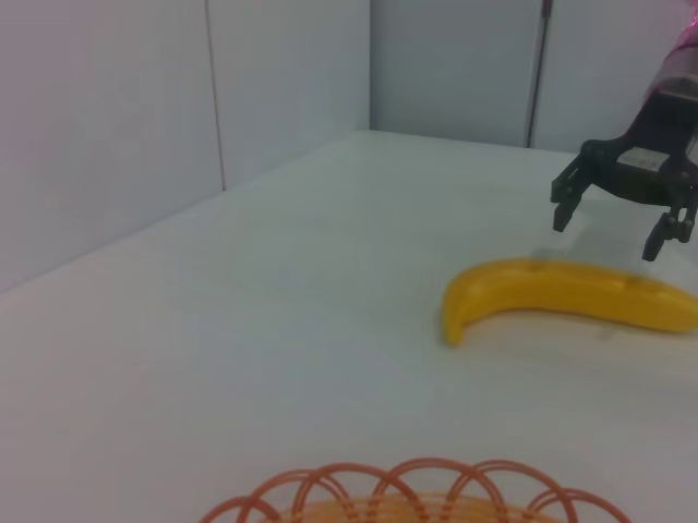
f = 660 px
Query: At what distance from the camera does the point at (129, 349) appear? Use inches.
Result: About 17.7 in
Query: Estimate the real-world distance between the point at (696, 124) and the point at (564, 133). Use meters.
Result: About 0.401 m
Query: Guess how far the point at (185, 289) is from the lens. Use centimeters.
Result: About 52.8 cm
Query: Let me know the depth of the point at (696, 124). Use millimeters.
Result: About 491 mm
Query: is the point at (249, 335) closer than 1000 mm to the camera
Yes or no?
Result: Yes
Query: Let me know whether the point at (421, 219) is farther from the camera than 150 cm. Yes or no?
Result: No
